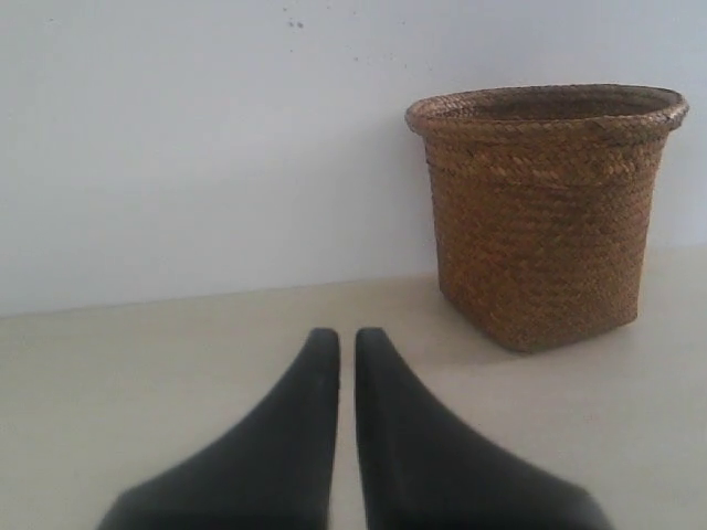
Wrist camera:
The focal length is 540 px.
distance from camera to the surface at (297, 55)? 58.9 cm
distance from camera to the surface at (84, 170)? 60.2 cm
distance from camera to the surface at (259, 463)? 6.2 cm
